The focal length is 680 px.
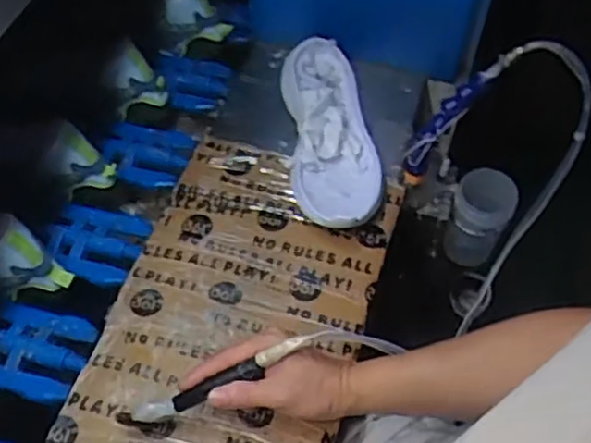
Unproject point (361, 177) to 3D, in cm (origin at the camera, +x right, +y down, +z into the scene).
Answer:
(7.4, -5.0, 77.7)

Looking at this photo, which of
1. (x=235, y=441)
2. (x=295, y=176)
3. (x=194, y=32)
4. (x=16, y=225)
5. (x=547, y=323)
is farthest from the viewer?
(x=194, y=32)

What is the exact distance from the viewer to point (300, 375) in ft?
1.893

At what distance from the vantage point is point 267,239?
0.740m

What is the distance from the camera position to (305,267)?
2.370 feet

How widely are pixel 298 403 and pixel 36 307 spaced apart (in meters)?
0.330

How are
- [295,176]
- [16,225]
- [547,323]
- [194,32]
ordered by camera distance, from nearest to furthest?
[547,323] < [16,225] < [295,176] < [194,32]

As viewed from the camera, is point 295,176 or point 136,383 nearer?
point 136,383

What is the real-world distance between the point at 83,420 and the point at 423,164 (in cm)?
44.7

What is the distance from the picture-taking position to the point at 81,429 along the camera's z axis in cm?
61.8

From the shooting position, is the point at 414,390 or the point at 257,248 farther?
the point at 257,248

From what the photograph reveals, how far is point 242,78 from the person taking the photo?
0.927 metres

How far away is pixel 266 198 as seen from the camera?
2.541 ft

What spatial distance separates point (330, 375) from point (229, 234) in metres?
0.229

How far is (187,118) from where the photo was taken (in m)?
0.930

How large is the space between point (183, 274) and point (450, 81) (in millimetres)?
446

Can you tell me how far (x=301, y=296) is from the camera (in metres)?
0.702

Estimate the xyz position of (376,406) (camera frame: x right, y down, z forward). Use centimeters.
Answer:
(6.9, 15.6, 58.0)

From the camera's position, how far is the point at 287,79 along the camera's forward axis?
831 millimetres

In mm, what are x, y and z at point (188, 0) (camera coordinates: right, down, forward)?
(-142, -292, 897)

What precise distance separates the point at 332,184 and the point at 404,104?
17.3cm

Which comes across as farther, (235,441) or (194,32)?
(194,32)

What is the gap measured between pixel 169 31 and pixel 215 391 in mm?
535
